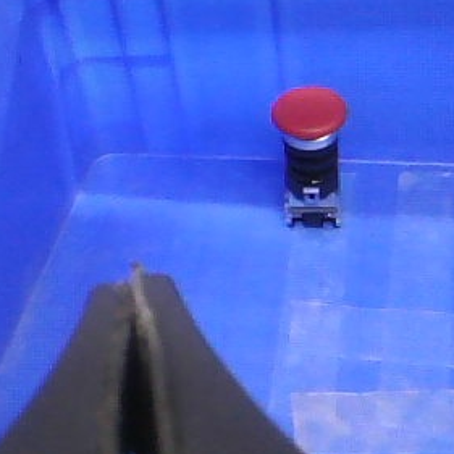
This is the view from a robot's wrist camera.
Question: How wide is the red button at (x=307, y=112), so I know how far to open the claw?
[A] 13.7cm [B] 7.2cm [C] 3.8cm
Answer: C

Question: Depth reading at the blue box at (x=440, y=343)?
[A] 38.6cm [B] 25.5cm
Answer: A

